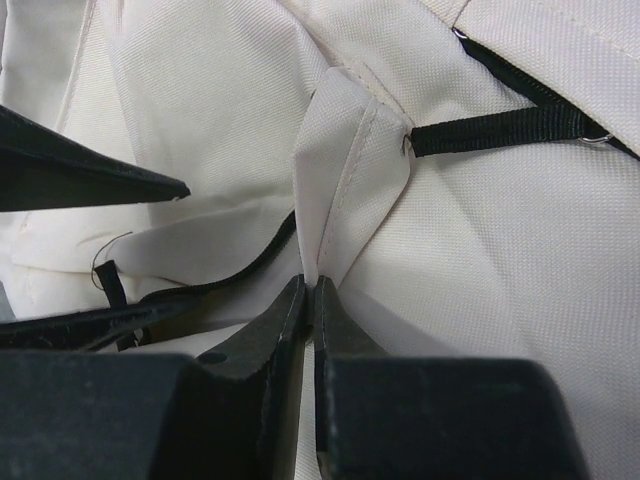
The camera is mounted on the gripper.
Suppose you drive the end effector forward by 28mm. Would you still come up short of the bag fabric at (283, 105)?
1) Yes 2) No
1)
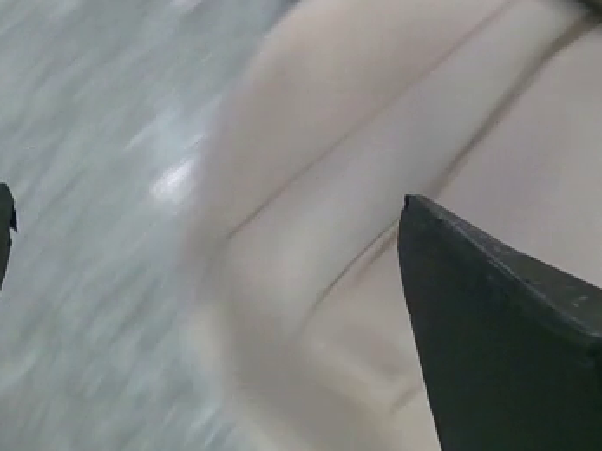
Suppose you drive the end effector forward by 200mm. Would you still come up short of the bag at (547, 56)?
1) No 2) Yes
1)
